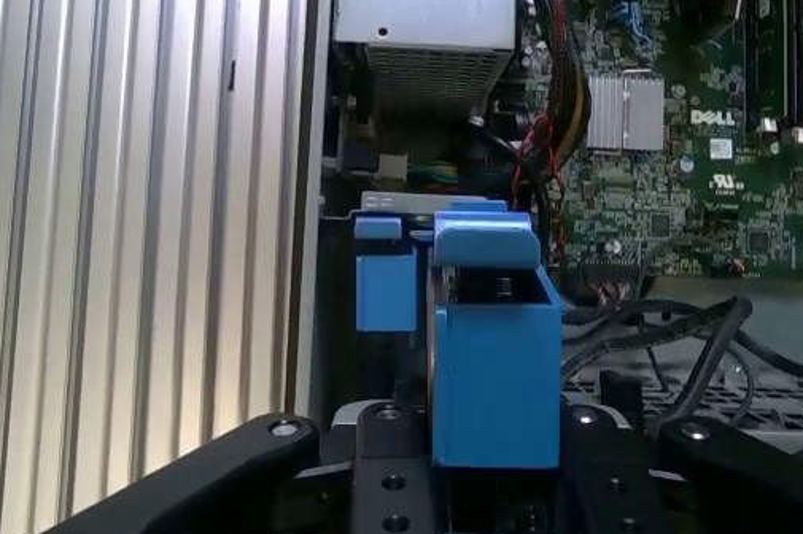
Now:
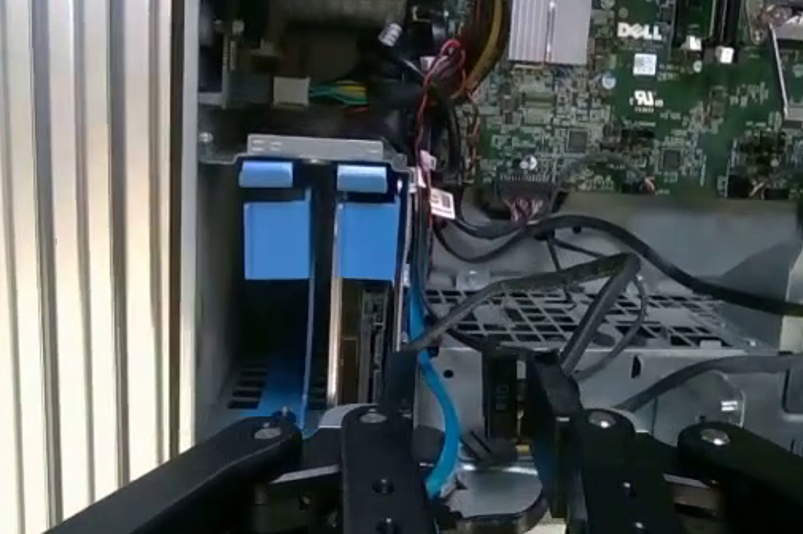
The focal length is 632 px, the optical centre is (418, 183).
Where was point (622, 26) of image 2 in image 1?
[695, 113]
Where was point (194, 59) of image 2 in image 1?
[320, 120]
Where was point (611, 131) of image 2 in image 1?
[693, 214]
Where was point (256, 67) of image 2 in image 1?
[363, 142]
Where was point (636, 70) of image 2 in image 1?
[713, 155]
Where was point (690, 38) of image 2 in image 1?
[765, 121]
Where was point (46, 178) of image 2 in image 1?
[153, 267]
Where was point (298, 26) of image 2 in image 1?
[389, 120]
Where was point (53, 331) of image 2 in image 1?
[146, 419]
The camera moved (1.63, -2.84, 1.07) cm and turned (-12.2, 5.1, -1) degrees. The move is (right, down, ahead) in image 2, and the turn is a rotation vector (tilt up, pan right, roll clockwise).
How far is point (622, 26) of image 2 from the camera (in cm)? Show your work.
Same point in image 1: (695, 113)
Lens distortion: small
Without the rotation = (695, 113) rotated by (12.2, -5.1, 1) degrees = (643, -19)
Disparity in y = -19 - 26 = -45 px
Pixels from centre = -19 - 183 = -202 px
Depth = (focal length * move down - pixels from centre * move ahead) / disparity = (632 * (-2.84) - (-202) * 1.07) / (-45) = (-1794.88 - (-216.14)) / (-45) = -1578.74 / (-45) = 35.1 cm
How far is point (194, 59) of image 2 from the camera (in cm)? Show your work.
Same point in image 1: (320, 120)
Lens distortion: small
Without the rotation = (320, 120) rotated by (12.2, -5.1, 1) degrees = (258, -26)
Disparity in y = -26 - 59 = -85 px
Pixels from centre = -26 - 183 = -209 px
Depth = (focal length * move down - pixels from centre * move ahead) / disparity = (632 * (-2.84) - (-209) * 1.07) / (-85) = (-1794.88 - (-223.63)) / (-85) = -1571.25 / (-85) = 18.5 cm
